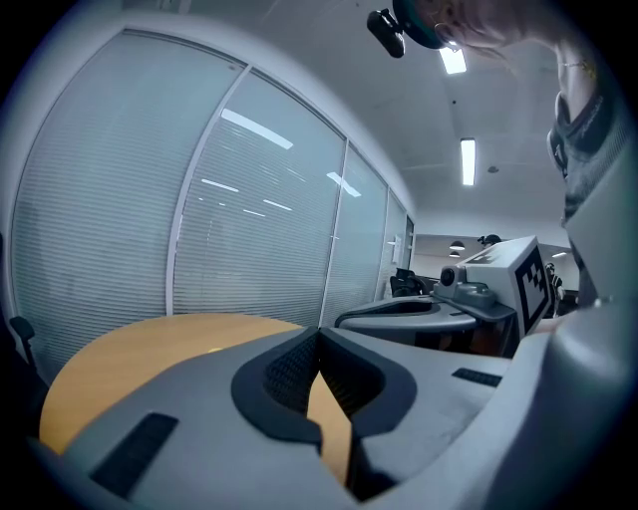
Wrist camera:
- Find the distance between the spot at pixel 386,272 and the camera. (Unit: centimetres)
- around 214 cm
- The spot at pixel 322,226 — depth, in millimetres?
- around 1161 mm
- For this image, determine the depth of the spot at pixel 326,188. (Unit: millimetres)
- around 1151 mm
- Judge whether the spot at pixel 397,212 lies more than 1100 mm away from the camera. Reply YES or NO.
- YES
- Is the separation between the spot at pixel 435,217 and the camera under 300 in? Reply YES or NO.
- YES
